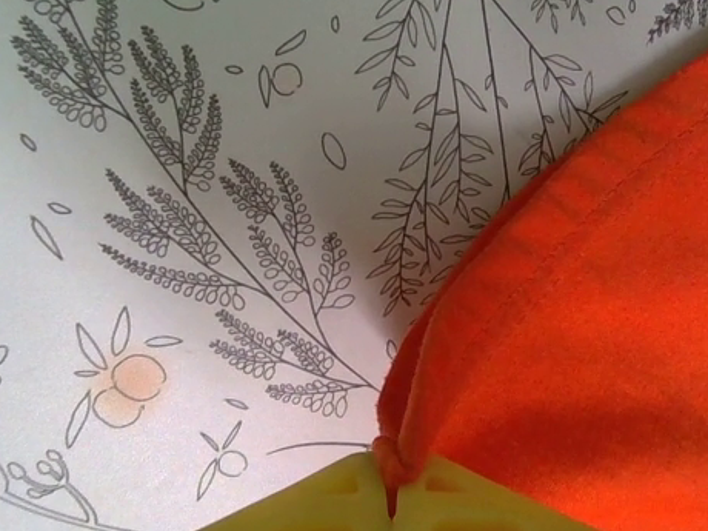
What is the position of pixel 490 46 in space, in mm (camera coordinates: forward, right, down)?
(122, 28, -45)

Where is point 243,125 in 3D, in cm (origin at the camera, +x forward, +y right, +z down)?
(11.6, -2.1, -2.7)

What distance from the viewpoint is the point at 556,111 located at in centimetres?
13.0

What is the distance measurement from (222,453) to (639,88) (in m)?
0.125

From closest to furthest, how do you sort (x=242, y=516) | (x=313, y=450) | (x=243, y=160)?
1. (x=242, y=516)
2. (x=243, y=160)
3. (x=313, y=450)

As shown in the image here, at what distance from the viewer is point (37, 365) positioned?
0.392 feet

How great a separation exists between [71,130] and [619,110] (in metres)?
0.114

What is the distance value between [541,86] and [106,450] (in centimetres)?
12.1

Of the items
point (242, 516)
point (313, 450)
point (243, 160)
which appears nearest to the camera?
point (242, 516)

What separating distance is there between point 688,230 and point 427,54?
0.076 meters

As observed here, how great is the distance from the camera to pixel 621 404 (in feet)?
0.475

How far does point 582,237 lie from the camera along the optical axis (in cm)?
13.1

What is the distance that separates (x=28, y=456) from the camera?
0.408 feet

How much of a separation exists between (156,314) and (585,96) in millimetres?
103

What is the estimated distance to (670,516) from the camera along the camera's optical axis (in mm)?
158

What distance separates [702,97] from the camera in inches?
5.13

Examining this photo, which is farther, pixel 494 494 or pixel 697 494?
pixel 697 494

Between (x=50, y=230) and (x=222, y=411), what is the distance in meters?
0.051

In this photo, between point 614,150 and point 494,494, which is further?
point 614,150

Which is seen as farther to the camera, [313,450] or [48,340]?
[313,450]

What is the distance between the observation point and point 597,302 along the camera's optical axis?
13.7 centimetres

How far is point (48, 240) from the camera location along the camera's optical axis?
11.3 centimetres

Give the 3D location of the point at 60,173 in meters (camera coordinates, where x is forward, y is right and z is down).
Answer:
(0.111, -0.053, -0.017)
